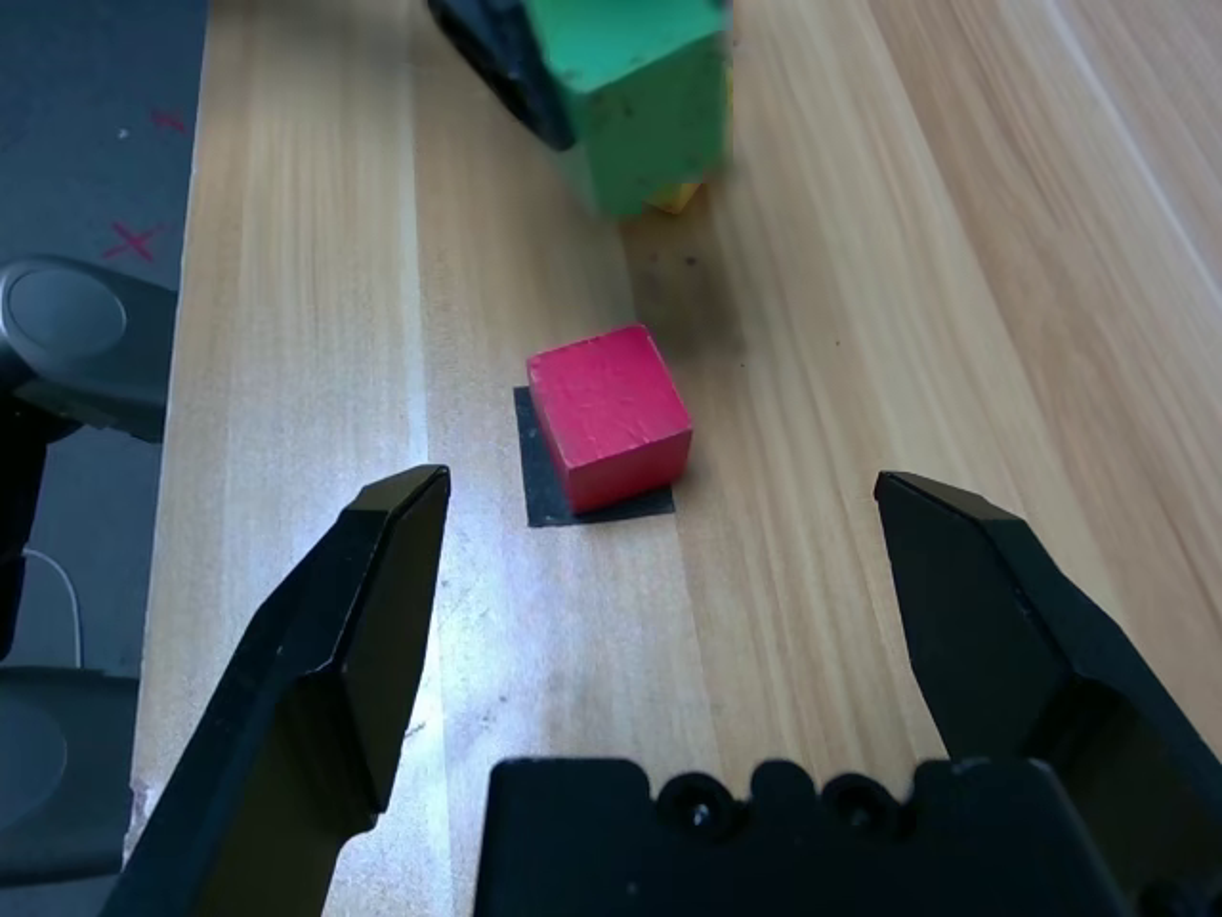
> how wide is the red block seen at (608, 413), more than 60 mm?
No
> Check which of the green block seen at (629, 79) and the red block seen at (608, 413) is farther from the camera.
The red block
